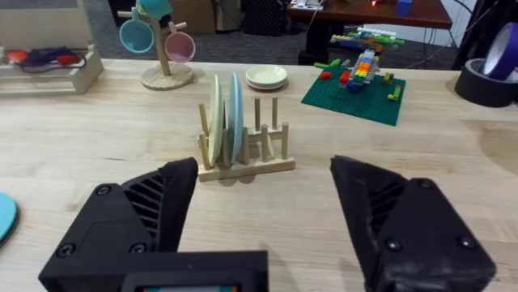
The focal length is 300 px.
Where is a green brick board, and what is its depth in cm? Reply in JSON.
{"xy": [366, 104], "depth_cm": 51.8}
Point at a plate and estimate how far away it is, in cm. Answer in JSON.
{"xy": [263, 74], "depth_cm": 57.8}
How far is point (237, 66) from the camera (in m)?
0.635
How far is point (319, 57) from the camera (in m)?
1.564
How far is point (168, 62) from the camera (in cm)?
63.3
